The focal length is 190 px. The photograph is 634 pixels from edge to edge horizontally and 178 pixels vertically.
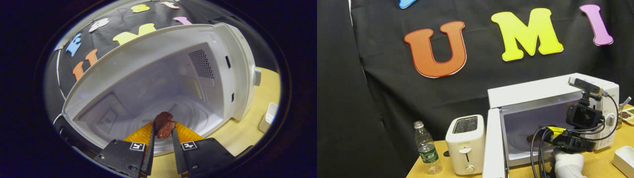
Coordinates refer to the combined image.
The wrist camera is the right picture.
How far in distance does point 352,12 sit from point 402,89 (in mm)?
573

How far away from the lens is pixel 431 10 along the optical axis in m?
0.818

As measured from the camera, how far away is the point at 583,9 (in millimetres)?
821

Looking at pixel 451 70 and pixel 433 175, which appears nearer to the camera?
pixel 433 175

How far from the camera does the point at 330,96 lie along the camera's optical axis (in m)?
0.581

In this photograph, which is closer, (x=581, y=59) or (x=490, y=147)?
(x=490, y=147)

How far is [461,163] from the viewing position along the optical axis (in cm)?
50.1

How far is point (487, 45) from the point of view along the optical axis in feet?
2.812

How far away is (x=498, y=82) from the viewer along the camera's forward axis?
877mm

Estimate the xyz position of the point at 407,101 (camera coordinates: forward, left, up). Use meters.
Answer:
(0.836, 0.332, -0.065)

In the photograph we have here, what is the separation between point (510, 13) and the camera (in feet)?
2.766

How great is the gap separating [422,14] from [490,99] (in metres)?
0.619

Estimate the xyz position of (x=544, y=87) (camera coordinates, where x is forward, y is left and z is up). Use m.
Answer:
(0.584, -0.234, 0.011)

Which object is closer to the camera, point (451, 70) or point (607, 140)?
point (607, 140)

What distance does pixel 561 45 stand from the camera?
34.17 inches

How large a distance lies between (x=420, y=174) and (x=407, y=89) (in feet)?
1.545

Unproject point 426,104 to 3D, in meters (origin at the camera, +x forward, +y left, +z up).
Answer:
(0.852, 0.237, -0.085)

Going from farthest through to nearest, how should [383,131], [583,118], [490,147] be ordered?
[383,131]
[583,118]
[490,147]

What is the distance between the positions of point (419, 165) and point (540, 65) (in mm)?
766

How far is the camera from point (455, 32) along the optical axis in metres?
0.838

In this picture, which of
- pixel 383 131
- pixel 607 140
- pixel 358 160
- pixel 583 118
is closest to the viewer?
pixel 583 118

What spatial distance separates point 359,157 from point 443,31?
2.603 feet

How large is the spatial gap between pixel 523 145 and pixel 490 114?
23.8cm
